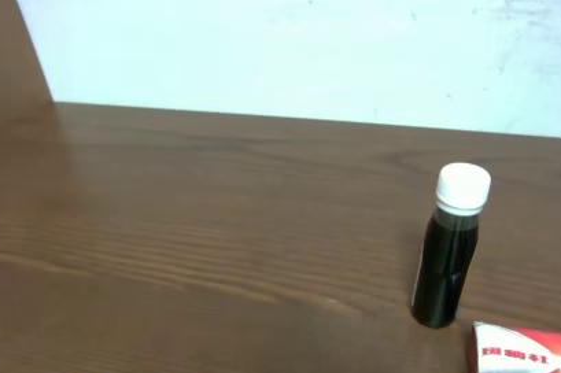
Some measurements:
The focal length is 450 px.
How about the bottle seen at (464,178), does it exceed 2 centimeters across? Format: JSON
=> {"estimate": true}
